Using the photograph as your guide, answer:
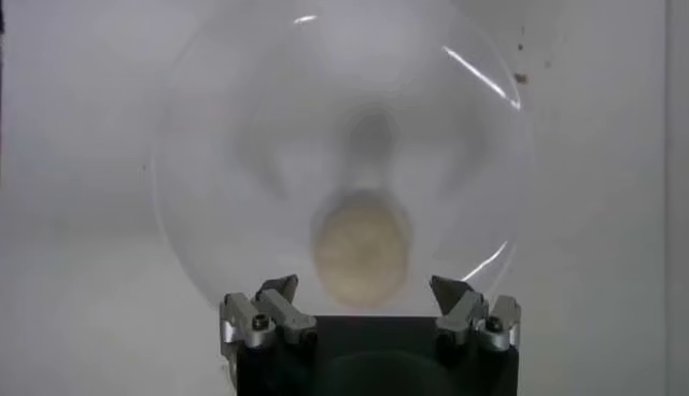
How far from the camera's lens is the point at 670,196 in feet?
1.125

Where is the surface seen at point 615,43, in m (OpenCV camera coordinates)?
(0.257, -0.150, 0.336)

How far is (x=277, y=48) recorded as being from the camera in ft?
0.943

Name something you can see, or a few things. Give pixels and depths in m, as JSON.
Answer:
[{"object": "baozi", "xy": [361, 248], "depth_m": 0.309}]

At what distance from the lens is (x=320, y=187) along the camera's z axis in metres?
0.306

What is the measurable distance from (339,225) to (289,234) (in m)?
0.044

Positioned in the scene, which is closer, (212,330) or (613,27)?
(212,330)

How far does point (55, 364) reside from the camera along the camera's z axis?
289mm

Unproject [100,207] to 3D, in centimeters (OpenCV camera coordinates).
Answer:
(-20.7, 0.6, 29.3)

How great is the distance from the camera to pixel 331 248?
307 mm

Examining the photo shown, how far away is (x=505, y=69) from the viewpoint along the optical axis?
1.043ft

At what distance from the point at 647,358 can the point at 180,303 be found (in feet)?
1.449

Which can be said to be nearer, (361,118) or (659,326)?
(361,118)

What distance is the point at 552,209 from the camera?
32.7 cm

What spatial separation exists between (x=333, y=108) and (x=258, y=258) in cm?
14.4

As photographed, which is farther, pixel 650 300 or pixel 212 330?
pixel 650 300

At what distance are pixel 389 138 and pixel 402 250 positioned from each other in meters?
0.099

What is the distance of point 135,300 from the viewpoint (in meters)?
0.295
